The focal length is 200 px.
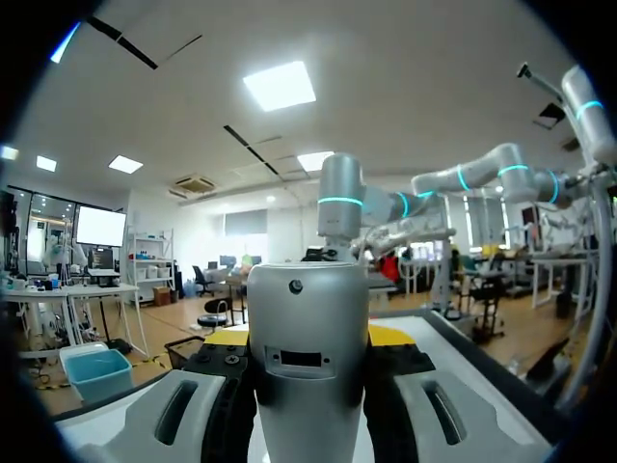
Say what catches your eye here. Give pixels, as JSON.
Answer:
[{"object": "inspection probe", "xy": [308, 348]}]

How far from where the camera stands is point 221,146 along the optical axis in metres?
2.550

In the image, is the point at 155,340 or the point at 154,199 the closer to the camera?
the point at 155,340

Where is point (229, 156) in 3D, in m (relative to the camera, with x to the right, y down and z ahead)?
(-1.337, -1.314, 2.902)

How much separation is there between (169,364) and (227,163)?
3062 mm

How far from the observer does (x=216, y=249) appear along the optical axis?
552.8 cm

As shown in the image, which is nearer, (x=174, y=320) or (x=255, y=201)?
(x=174, y=320)

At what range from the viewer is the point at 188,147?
2.360m

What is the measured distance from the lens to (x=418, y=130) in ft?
7.583

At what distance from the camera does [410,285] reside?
425.5 centimetres

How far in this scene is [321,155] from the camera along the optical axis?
3160 millimetres

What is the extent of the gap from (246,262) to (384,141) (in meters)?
2.588

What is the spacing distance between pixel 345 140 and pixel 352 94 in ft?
3.182

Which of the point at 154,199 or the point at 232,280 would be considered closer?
the point at 232,280

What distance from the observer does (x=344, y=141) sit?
274.9 cm

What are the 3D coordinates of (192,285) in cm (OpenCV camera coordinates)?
(-313.1, 122.8, 453.3)

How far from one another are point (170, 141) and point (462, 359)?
131.88 inches

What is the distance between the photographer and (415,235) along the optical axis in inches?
64.91
